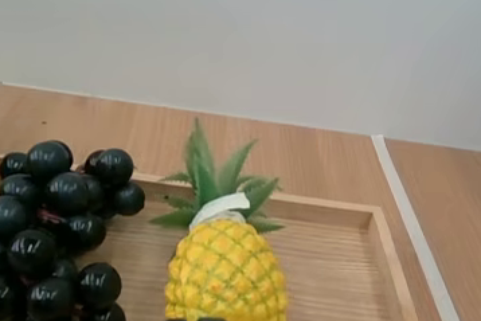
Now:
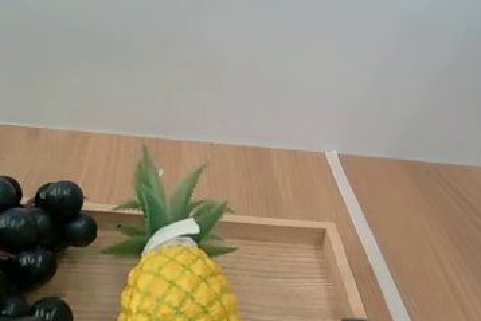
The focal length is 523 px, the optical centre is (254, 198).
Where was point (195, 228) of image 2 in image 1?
[245, 203]
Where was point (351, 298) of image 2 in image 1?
[397, 284]
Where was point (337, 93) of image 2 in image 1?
[388, 75]
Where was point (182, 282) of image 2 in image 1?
[232, 256]
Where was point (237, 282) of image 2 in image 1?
[281, 261]
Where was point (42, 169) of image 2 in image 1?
[89, 137]
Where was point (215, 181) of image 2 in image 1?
[259, 158]
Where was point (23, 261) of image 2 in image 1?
[74, 225]
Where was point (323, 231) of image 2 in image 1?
[369, 215]
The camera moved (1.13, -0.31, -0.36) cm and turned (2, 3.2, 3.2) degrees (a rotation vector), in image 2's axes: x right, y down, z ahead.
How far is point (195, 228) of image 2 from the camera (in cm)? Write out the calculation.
Match in image 1: (245, 203)
Lens distortion: small
Corrected for the turn = (245, 203) rotated by (-2, -3.2, -3.2) degrees = (217, 223)
Parallax in x = 217 - 195 = 22 px
Pixels from centre = 217 - 254 = -37 px
Depth = (focal length × move right - pixels from centre × move ahead) / parallax = (523 × 1.13 - (-37) × (-0.36)) / 22 = (590.99 - 13.32) / 22 = 577.67 / 22 = 26.3 cm
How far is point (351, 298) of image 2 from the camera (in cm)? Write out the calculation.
Match in image 1: (397, 284)
Lens distortion: small
Corrected for the turn = (397, 284) rotated by (-2, -3.2, -3.2) degrees = (372, 294)
Parallax in x = 372 - 351 = 21 px
Pixels from centre = 372 - 254 = 118 px
Depth = (focal length × move right - pixels from centre × move ahead) / parallax = (523 × 1.13 - 118 × (-0.36)) / 21 = (590.99 - (-42.48)) / 21 = 633.47 / 21 = 30.2 cm
